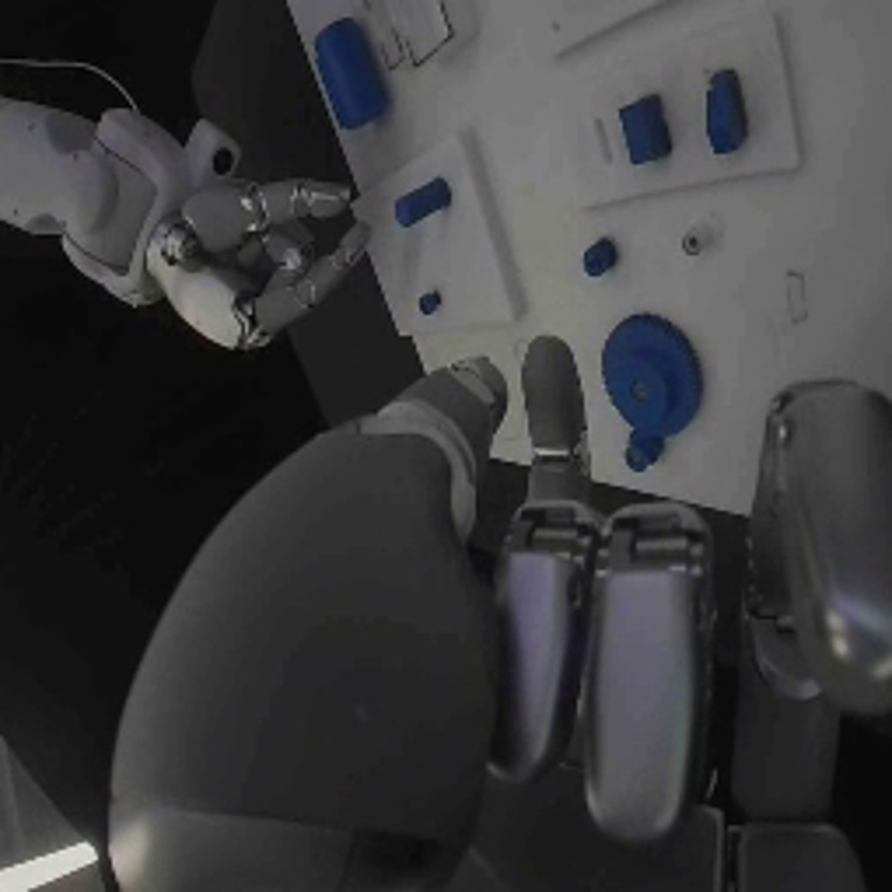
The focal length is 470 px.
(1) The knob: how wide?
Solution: ~0.053 m.
